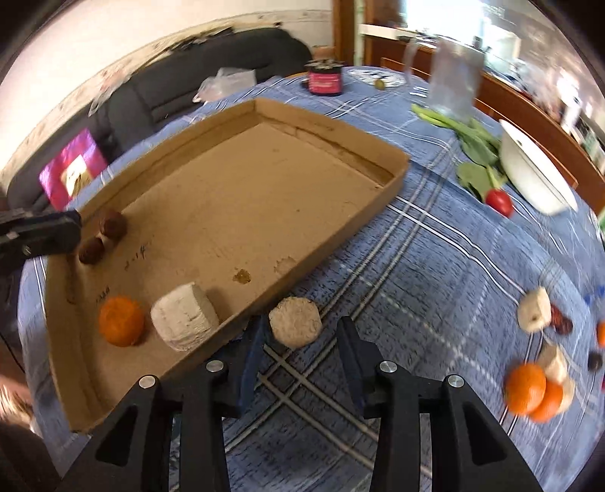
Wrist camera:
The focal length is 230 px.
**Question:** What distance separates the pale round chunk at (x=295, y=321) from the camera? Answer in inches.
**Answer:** around 4.3 inches

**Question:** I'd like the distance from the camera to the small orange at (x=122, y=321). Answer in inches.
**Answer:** around 4.3 inches

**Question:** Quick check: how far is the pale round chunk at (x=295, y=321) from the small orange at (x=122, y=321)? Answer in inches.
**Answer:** around 4.2 inches

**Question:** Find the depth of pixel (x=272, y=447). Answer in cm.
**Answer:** around 9.5 centimeters

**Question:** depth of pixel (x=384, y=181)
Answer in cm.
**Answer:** around 17.9 centimeters

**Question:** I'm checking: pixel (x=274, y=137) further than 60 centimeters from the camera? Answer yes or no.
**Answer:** no

